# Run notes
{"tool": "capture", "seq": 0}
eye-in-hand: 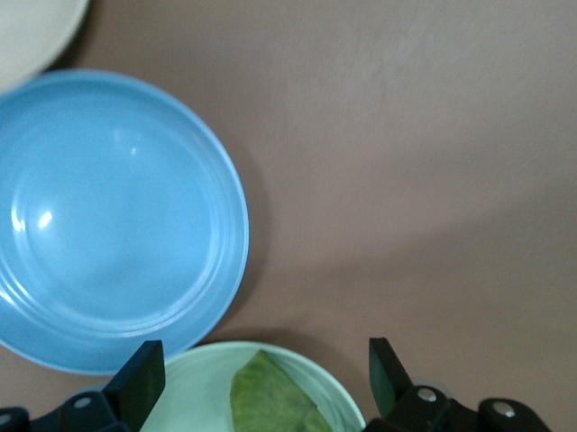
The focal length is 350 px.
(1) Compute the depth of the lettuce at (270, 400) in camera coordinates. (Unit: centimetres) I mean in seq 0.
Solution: Around 25.2 cm
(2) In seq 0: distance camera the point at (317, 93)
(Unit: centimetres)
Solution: Around 24.2 cm
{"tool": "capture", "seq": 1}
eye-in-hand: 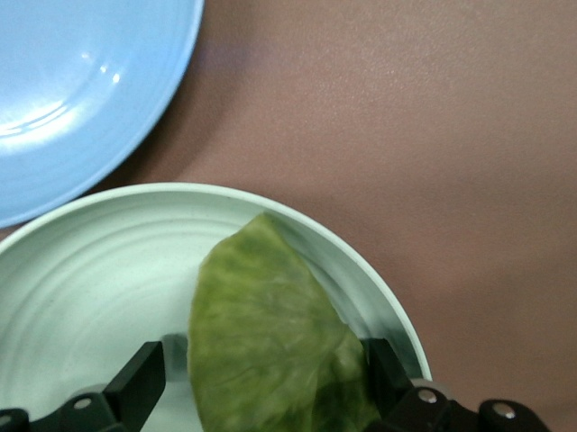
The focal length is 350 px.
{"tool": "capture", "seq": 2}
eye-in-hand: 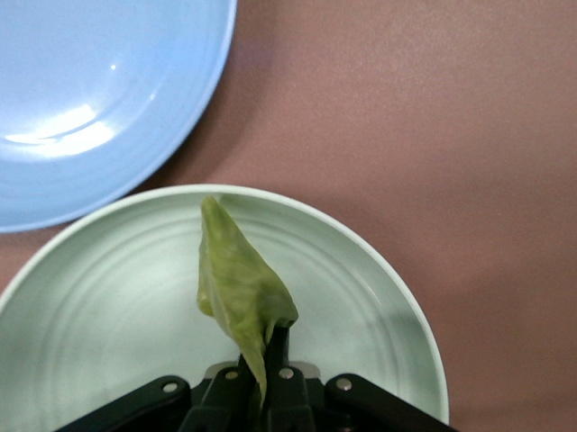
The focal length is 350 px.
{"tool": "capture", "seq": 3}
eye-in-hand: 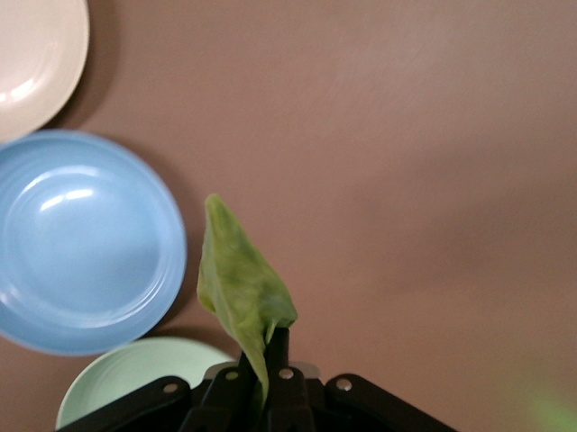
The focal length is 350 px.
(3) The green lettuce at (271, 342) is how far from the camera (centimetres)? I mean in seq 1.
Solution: Around 12.8 cm
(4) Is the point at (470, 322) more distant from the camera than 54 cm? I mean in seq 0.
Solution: No
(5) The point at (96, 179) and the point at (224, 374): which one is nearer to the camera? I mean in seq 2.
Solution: The point at (224, 374)
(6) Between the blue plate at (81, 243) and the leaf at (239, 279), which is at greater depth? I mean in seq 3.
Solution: The blue plate
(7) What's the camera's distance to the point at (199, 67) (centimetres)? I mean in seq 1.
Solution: Around 14.5 cm
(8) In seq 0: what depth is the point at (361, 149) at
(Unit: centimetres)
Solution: Around 24.8 cm
